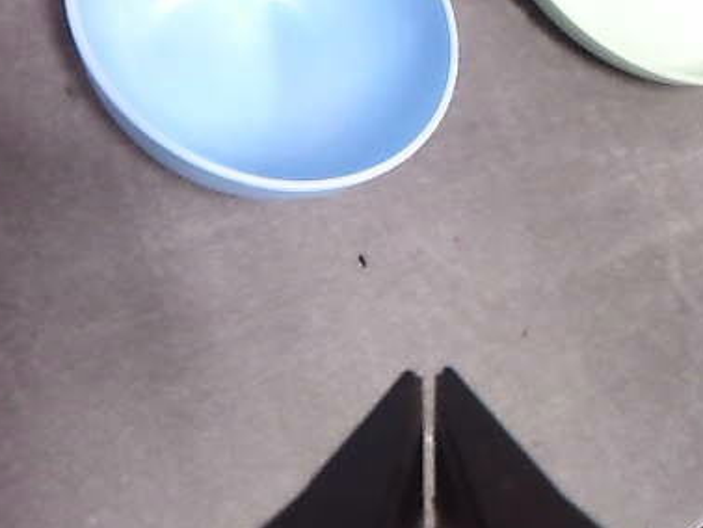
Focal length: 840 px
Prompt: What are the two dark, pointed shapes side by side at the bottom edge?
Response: They look like the fingers of the gripper.

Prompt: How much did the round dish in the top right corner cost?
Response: The photo doesn't show what it cost, so I can't tell.

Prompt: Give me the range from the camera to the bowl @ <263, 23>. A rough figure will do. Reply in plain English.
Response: 34 centimetres.

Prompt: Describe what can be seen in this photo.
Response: A shallow blue dish with a pale rim sits at the top of a grey-brown surface, and part of a pale green dish shows in the top right corner. Two dark gripper fingers reach in from the bottom edge. The surface between them is mostly bare, with a few small dark specks.

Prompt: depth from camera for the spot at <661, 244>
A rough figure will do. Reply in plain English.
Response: I'd estimate 39 centimetres.

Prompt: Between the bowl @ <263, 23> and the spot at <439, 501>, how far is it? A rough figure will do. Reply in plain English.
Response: 26 centimetres or so.

